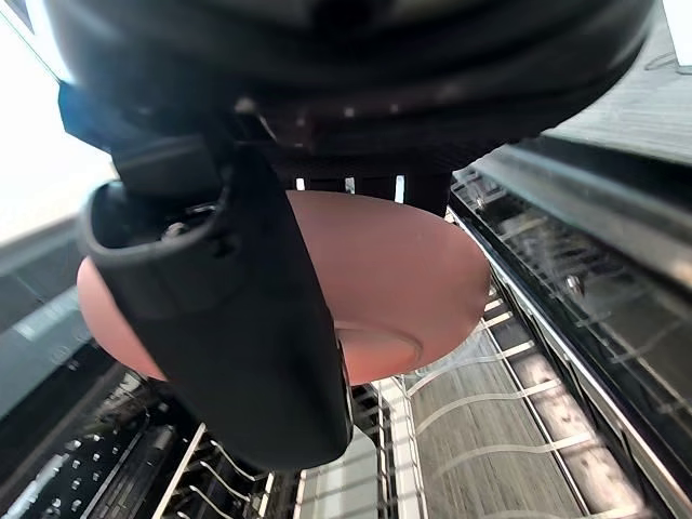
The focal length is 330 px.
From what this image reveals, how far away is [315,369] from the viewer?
61 millimetres

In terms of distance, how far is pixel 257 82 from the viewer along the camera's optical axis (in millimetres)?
47

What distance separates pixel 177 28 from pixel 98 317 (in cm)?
9.6

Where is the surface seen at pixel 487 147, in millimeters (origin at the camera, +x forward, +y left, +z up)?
(67, -28, 24)

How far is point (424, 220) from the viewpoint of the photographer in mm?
81

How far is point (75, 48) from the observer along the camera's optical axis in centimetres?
4.3

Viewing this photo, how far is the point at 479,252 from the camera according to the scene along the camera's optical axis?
0.306ft

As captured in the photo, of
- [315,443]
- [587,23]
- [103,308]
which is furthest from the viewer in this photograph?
[103,308]

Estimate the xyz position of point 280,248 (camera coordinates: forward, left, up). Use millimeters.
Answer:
(53, 11, 2)

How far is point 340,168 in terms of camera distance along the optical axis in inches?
3.07

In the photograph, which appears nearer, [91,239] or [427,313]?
[91,239]

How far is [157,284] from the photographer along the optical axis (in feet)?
0.151

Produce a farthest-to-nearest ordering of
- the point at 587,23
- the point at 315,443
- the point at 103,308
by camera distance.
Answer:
the point at 103,308, the point at 315,443, the point at 587,23

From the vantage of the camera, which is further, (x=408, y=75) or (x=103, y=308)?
(x=103, y=308)

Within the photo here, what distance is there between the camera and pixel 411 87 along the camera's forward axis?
4.9cm

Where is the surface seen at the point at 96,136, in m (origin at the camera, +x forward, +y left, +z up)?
(0.048, 0.038, 0.019)

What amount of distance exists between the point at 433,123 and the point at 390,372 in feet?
0.257

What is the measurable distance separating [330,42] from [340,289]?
0.046m

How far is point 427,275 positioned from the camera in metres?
0.081

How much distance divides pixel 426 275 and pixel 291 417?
1.74 inches

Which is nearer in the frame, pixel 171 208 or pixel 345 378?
pixel 171 208

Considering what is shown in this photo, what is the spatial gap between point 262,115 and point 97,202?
0.027 metres

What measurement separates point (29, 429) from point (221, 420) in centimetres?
27.0
